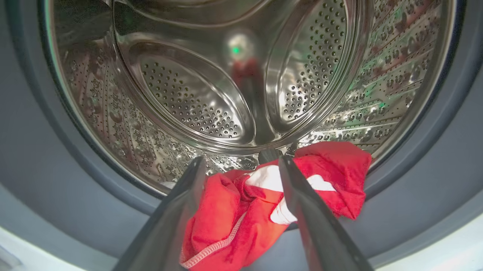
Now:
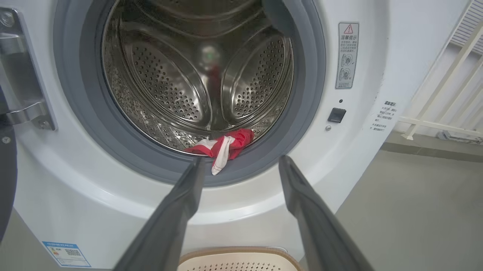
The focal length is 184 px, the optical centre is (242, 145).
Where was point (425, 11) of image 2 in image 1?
out of view
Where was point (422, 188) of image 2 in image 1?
out of view
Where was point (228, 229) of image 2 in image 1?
out of view
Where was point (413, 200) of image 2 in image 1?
out of view
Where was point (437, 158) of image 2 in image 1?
out of view
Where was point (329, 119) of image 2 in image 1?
out of view
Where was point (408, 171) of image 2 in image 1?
out of view
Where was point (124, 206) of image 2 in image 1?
out of view
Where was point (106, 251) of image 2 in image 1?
out of view
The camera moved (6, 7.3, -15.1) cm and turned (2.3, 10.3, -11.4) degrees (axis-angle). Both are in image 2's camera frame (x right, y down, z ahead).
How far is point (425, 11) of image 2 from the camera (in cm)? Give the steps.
Same point in image 1: out of view, so can't triangulate
Depth ~ 19.3 cm
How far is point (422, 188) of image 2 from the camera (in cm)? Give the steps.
Same point in image 1: out of view, so can't triangulate
Depth ~ 102.5 cm
